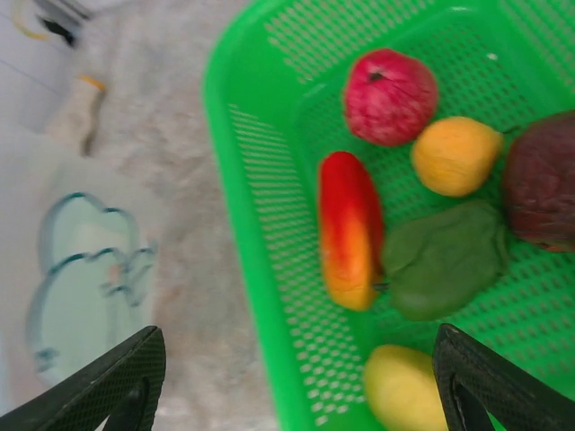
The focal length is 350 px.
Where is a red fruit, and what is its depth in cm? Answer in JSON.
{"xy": [392, 93], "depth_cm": 24.4}
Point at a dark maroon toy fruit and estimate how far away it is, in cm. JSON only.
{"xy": [540, 168], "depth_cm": 18.5}
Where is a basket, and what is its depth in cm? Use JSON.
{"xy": [498, 56], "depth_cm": 27.6}
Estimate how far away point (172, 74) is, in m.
0.479
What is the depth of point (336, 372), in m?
0.229
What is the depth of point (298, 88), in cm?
34.4
